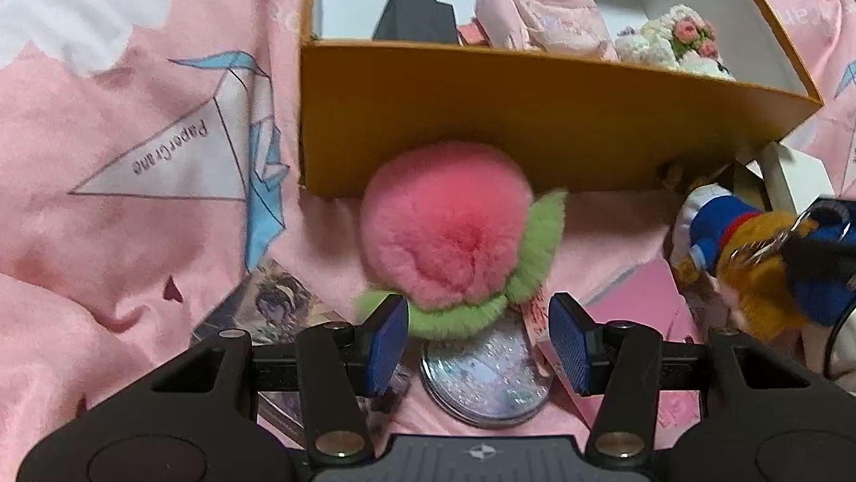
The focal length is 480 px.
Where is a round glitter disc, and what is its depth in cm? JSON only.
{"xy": [485, 377], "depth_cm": 21.4}
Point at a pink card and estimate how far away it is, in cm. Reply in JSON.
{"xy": [637, 301], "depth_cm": 21.6}
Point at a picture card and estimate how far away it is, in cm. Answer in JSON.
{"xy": [276, 301], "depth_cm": 19.3}
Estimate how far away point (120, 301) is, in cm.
15.3
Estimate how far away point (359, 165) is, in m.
0.223
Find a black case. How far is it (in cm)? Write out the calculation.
Position in the image: (414, 18)
Edge pixels: (381, 13), (455, 18)
Apparent size = √((455 - 381)² + (18 - 13)²) = 74 px
Real size ≈ 3.7 cm
Depth = focal length × real size / apparent size = 480 × 3.7 / 74 = 24.0 cm
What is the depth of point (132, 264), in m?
0.161
